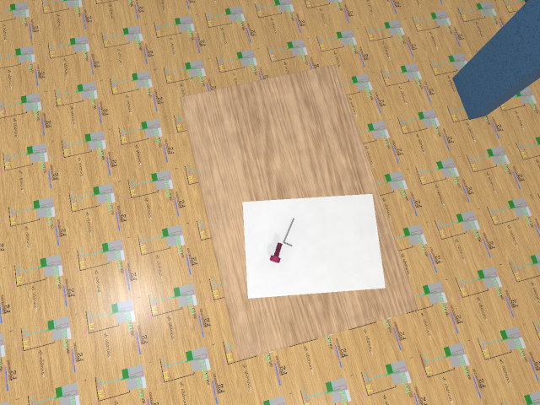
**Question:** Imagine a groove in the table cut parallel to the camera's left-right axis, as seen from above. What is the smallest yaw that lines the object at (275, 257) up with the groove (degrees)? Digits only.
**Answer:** 72

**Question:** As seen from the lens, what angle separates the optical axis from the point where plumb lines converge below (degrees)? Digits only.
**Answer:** 13

